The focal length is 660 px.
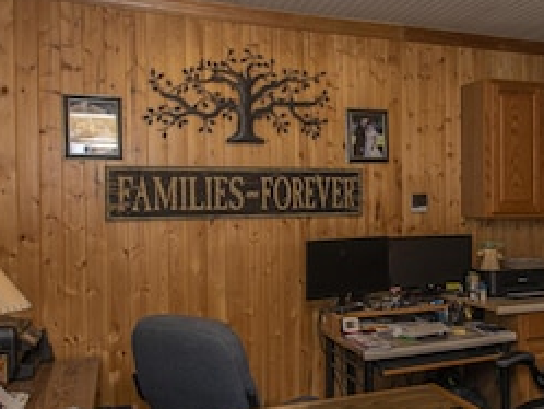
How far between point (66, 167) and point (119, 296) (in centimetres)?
71

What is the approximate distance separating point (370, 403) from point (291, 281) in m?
1.75

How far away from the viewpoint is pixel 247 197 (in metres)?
3.84

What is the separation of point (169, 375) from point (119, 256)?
4.54ft

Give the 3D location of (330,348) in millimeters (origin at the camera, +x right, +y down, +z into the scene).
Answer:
(357, 838, 3843)

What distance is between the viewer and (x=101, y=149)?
3697 mm

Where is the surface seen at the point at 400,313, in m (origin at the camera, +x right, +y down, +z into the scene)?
(0.74, 0.62, 3.69)

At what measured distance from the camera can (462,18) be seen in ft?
12.6

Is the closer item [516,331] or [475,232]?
[516,331]

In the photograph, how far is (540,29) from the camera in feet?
13.1

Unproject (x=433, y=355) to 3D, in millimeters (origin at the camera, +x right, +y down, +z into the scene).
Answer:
(816, 762, 3226)

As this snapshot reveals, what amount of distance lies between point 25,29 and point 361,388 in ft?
8.07

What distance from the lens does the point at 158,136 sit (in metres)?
3.75

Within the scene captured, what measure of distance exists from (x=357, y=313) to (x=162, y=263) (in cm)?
107

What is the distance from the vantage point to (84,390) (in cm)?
296

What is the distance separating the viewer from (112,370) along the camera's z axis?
3710 mm

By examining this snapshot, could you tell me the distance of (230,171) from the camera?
3.82 meters

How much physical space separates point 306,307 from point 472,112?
1596 millimetres

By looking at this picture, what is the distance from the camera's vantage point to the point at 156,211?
3733 mm
